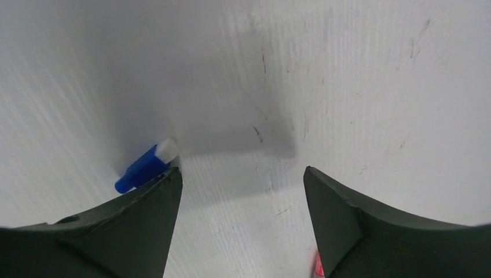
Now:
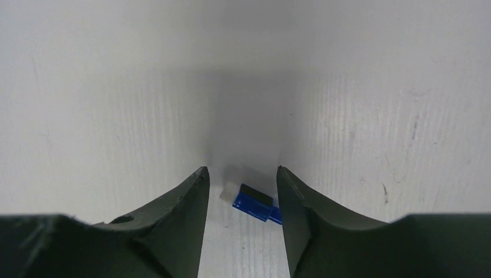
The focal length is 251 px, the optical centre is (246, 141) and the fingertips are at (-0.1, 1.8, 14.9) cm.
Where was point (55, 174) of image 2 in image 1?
out of view
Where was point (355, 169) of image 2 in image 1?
[220, 119]
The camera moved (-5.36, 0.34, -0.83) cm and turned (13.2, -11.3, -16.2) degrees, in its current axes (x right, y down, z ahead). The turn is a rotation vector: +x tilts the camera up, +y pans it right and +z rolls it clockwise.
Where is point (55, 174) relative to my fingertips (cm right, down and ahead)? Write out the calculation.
In image 1: out of view, so can't triangulate
Depth ≈ 17.4 cm
Right of the camera ≈ -13.4 cm
Down from the camera ≈ 2.3 cm
Offset = (right, down, depth) - fingertips = (-13.4, 2.3, 17.4) - (-0.1, 1.8, 14.9) = (-13.3, 0.5, 2.5) cm
Would closing now pinch that exact spot? no
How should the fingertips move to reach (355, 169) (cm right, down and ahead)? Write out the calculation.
In image 1: (220, 119)
Lens distortion: small
Without the rotation = (220, 119) rotated by (-13.2, 11.3, 16.2) degrees = (268, 177)
Shift in x = 268 - 355 = -87 px
Pixels from centre = 268 - 246 = 22 px
Depth = (focal length · move right - pixels from centre · move ahead) / shift = (251 · (-5.36) - 22 · (-0.83)) / (-87) = (-1345.36 - (-18.26)) / (-87) = -1327.1 / (-87) = 15.3 cm
Right of the camera = (x - centre x) · depth / focal length = (355 - 246) · 15.3 / 251 = 6.6 cm
Down from the camera = (y - centre y) · depth / focal length = (169 - 141) · 15.3 / 251 = 1.7 cm
Offset = (right, down, depth) - fingertips = (6.6, 1.7, 15.3) - (-0.1, 1.8, 14.9) = (6.7, -0.1, 0.4) cm
Would closing now pinch that exact spot? no
